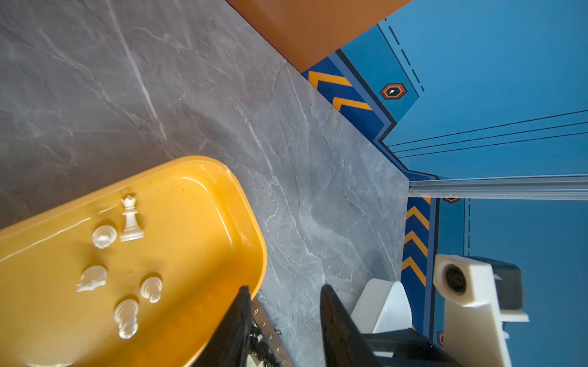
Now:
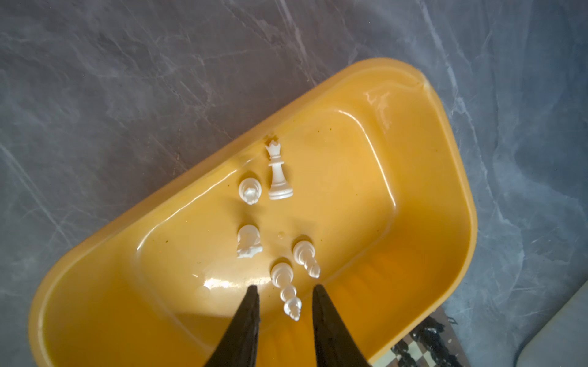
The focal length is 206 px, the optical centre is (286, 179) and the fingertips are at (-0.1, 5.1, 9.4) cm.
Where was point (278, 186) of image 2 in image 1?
[129, 230]
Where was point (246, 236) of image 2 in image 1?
[91, 274]
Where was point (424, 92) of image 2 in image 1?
[228, 175]
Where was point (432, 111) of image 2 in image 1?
[234, 186]
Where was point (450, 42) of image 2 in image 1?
[266, 145]
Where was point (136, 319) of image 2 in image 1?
out of view
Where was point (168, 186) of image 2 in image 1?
[6, 229]
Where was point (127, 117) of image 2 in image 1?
out of view
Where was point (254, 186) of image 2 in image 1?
[109, 232]
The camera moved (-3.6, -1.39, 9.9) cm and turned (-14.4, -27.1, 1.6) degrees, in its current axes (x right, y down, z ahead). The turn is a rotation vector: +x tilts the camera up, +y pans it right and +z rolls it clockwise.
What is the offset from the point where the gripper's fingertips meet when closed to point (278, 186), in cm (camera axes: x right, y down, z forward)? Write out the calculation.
Same point in image 1: (129, 230)
Lens distortion: small
Corrected for the turn = (129, 230) rotated by (14.4, 27.1, -1.6) degrees = (252, 174)
Shift in x = 252 - 278 = -26 px
Pixels from centre = 252 - 286 = -34 px
Depth = (focal length × move right - pixels from centre × move ahead) / shift = (206 × (-3.6) - (-34) × 9.9) / (-26) = (-741.6 - (-336.6)) / (-26) = -405 / (-26) = 15.6 cm
Right of the camera = (x - centre x) × depth / focal length = (278 - 286) × 15.6 / 206 = -0.6 cm
Down from the camera = (y - centre y) × depth / focal length = (186 - 179) × 15.6 / 206 = 0.5 cm
Offset = (right, down, depth) - fingertips = (-0.6, 0.5, 15.6) - (-0.1, 5.1, 9.4) = (-0.5, -4.6, 6.2) cm
Would the fingertips close on that exact spot? no
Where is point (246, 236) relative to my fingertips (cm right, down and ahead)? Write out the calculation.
Same point in image 1: (91, 274)
Lens distortion: small, but non-square pixels can throw off triangulation
Depth by eye ≈ 16.0 cm
Right of the camera ≈ -3.1 cm
Down from the camera ≈ 4.1 cm
Offset = (right, down, depth) - fingertips = (-3.1, 4.1, 16.0) - (-0.1, 5.1, 9.4) = (-3.0, -1.0, 6.6) cm
Would the fingertips close on that exact spot? no
